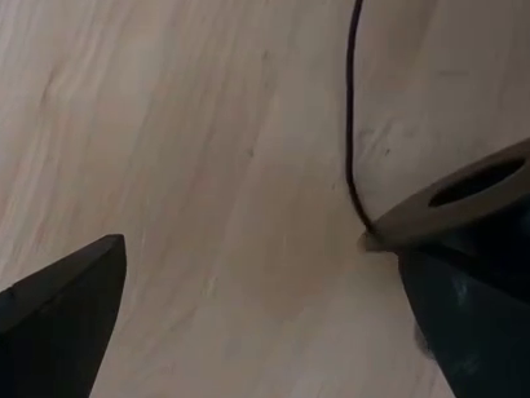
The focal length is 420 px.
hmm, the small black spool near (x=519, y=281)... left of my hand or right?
Right.
